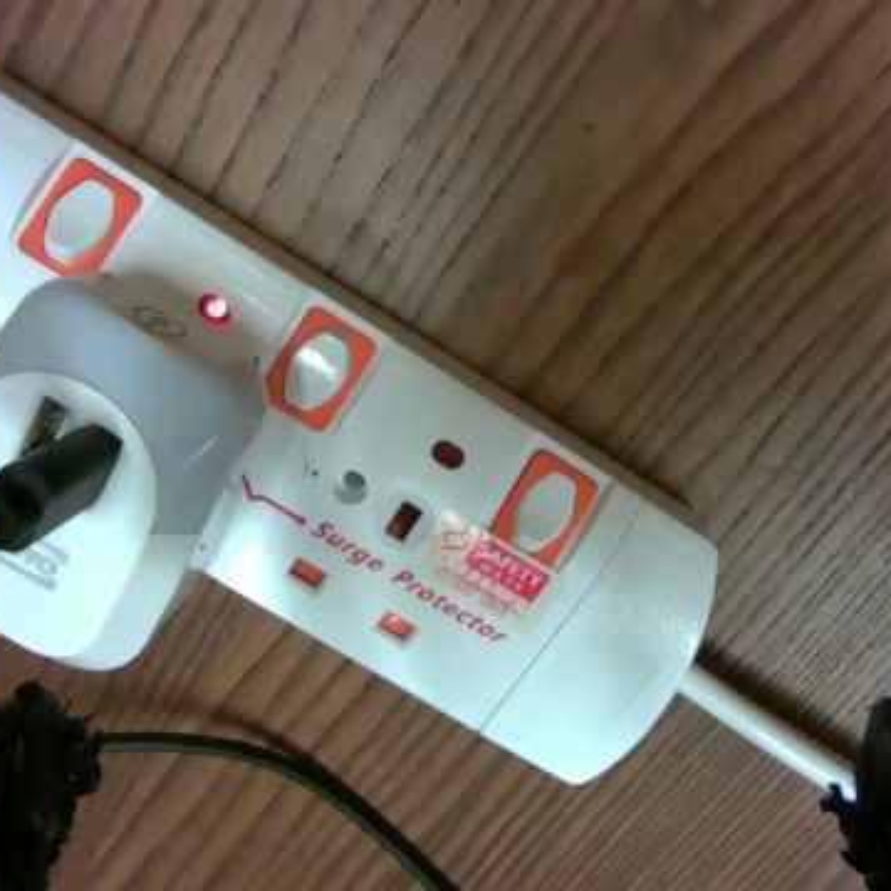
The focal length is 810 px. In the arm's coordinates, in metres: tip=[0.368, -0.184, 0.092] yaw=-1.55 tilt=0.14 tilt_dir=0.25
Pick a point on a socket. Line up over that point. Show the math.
Socket: pixel (506, 530)
Spot straight below the gripper: (486, 510)
Gap right in the image ≈ 0.004 m
Gap up in the image ≈ -0.004 m
Image right, in the arm's axes = (cos(yaw), sin(yaw)) = (cos(-1.55), sin(-1.55)) = (0.021, -1.000)
Image up, in the arm's axes = (-sin(yaw), cos(yaw)) = (1.000, 0.021)
Move = gap right × image right + gap up × image up = 0.004 × (0.021, -1.000) + (-0.004) × (1.000, 0.021) = (-0.004, -0.004) m
Target = tip + move = (0.368, -0.184) + (-0.004, -0.004) = (0.364, -0.188) m
Length of the move = √((-0.004)² + (-0.004)²) = 0.006 m
Lined up before moving (within 0.02 m)? 0.006 < 0.02, so yes
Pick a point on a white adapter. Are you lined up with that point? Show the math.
White adapter: pixel (85, 508)
Spot straight below the gripper: (486, 510)
Gap right in the image ≈ -0.064 m
Gap up in the image ≈ 0.013 m
Image right, in the arm's axes = (cos(yaw), sin(yaw)) = (cos(-1.55), sin(-1.55)) = (0.021, -1.000)
Image up, in the arm's axes = (-sin(yaw), cos(yaw)) = (1.000, 0.021)
Move = gap right × image right + gap up × image up = -0.064 × (0.021, -1.000) + 0.013 × (1.000, 0.021) = (0.012, 0.064) m
Target = tip + move = (0.368, -0.184) + (0.012, 0.064) = (0.380, -0.120) m
Length of the move = √(0.012² + 0.064²) = 0.065 m
Lined up (within 0.02 m)? 0.065 ≥ 0.02, so no
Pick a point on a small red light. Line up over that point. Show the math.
Small red light: pixel (214, 310)
Spot straight below the gripper: (486, 510)
Gap right in the image ≈ -0.053 m
Gap up in the image ≈ 0.041 m
Image right, in the arm's axes = (cos(yaw), sin(yaw)) = (cos(-1.55), sin(-1.55)) = (0.021, -1.000)
Image up, in the arm's axes = (-sin(yaw), cos(yaw)) = (1.000, 0.021)
Move = gap right × image right + gap up × image up = -0.053 × (0.021, -1.000) + 0.041 × (1.000, 0.021) = (0.040, 0.054) m
Target = tip + move = (0.368, -0.184) + (0.040, 0.054) = (0.408, -0.130) m
Length of the move = √(0.040² + 0.054²) = 0.067 m
Lined up before moving (within 0.02 m)? 0.067 ≥ 0.02, so no
